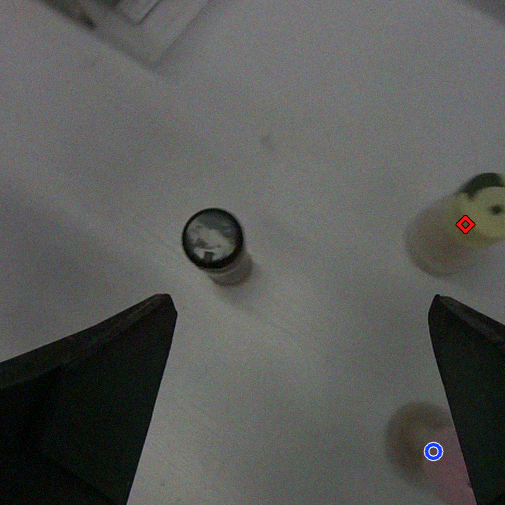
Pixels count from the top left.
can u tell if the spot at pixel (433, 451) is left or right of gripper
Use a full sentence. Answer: In this image, the spot at pixel (433, 451) sits on the gripper's right.
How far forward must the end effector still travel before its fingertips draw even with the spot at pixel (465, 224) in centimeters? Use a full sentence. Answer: The approach-axis offset between the TCP and the spot at pixel (465, 224) is 12 centimetres.
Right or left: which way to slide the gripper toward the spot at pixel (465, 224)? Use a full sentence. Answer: To center on the spot at pixel (465, 224), the arm must translate right.
